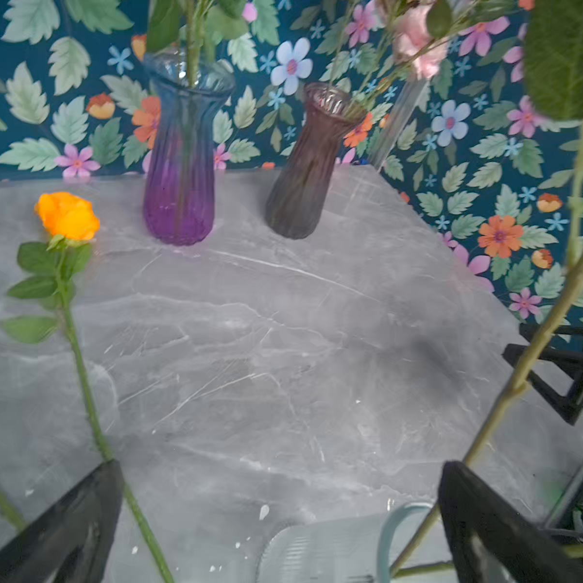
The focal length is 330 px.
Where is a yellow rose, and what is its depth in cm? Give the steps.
Position in the image: (64, 211)
Edges: (63, 236), (72, 194)
Size in the image = sqrt((72 - 63)**2 + (236 - 194)**2) = 43 px
Actual size ~ 5.3 cm
Depth = focal length * actual size / size in the image = 330 * 5.3 / 43 = 40.7 cm
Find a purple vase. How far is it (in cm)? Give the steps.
Position in the image: (180, 177)
Edges: (188, 245), (189, 87)
Size in the image = sqrt((189 - 188)**2 + (245 - 87)**2) = 158 px
Actual size ~ 20.8 cm
Depth = focal length * actual size / size in the image = 330 * 20.8 / 158 = 43.4 cm
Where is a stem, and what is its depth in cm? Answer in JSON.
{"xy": [12, 519], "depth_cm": 27.1}
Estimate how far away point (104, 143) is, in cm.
53.5
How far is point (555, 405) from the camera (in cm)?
31.0
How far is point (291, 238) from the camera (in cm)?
59.4
